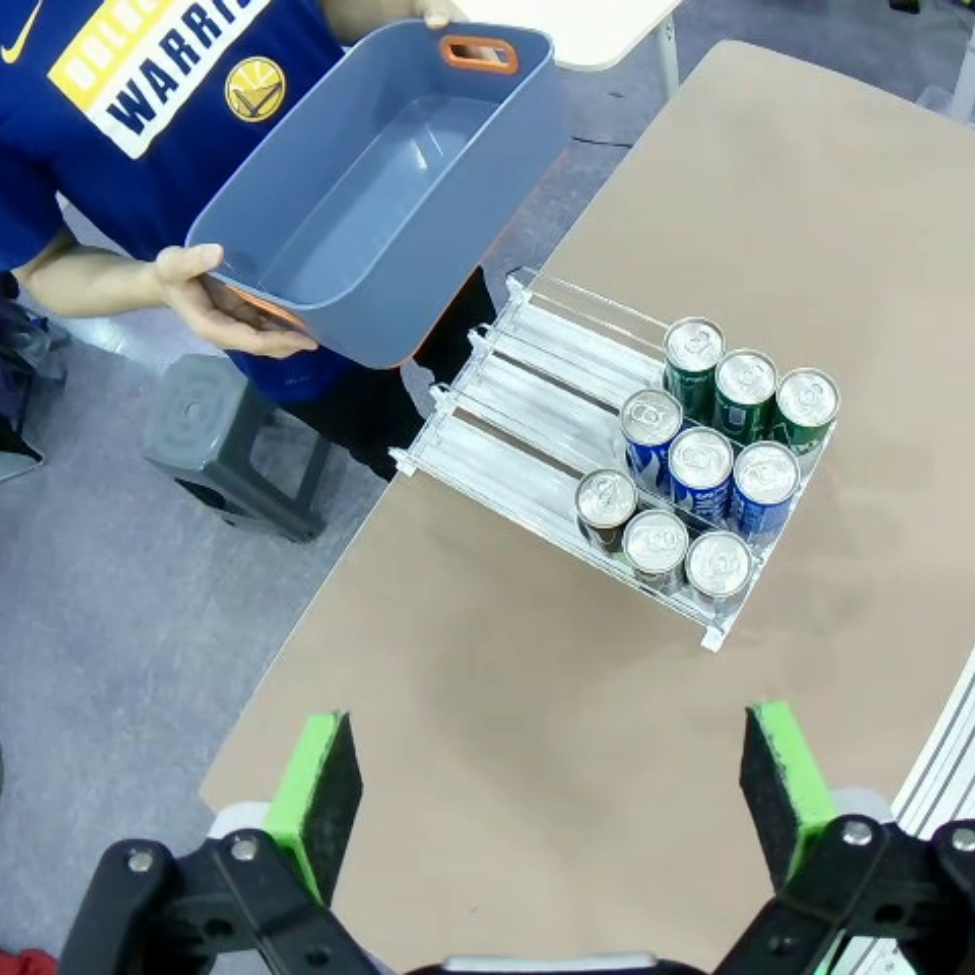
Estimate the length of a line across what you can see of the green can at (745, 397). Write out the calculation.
Real size ≈ 4.6 cm
Endpoints: (716, 396), (773, 399)
Apparent size = √((773 − 716)² + (399 − 396)²) = 57 px
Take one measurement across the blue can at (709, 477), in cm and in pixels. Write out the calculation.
Real size ≈ 4.6 cm
Endpoints: (671, 477), (730, 477)
Apparent size = 730 − 671 = 59 px
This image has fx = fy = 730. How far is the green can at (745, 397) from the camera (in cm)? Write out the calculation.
Distance = focal length × real size ÷ apparent size = 730 × 4.6 ÷ 57 = 58.9 cm
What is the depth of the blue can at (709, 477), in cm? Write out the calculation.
Distance = focal length × real size ÷ apparent size = 730 × 4.6 ÷ 59 = 56.9 cm
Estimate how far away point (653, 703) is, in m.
0.649
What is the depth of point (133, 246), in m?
0.612
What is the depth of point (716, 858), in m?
0.594
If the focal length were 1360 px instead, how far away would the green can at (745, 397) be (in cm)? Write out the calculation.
Distance = focal length × real size ÷ apparent size = 1360 × 4.6 ÷ 57 = 109.8 cm
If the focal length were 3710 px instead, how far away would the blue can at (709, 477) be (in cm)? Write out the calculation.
Distance = focal length × real size ÷ apparent size = 3710 × 4.6 ÷ 59 = 289.3 cm
